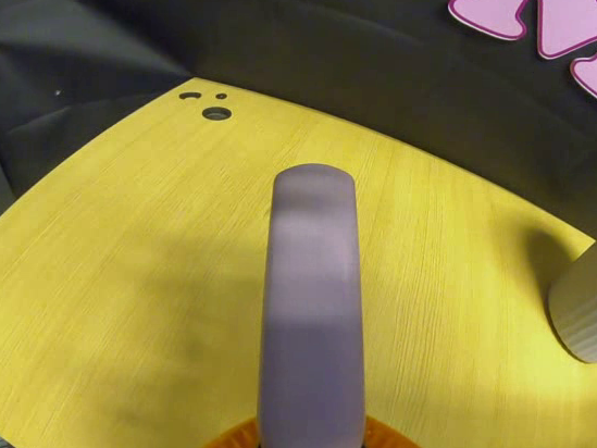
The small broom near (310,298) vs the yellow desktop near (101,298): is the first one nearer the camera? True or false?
true
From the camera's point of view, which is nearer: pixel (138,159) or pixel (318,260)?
Pixel (318,260), by the look of it.
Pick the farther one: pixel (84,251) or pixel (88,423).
Pixel (84,251) is the farther one.
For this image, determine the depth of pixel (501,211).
55.8 cm, roughly.
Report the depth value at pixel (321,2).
Its depth is about 43.5 cm.
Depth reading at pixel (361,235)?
Roughly 44.0 cm.
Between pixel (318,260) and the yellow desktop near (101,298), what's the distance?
Estimated: 28.2 cm.
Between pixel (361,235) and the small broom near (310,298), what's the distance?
roughly 33.6 cm
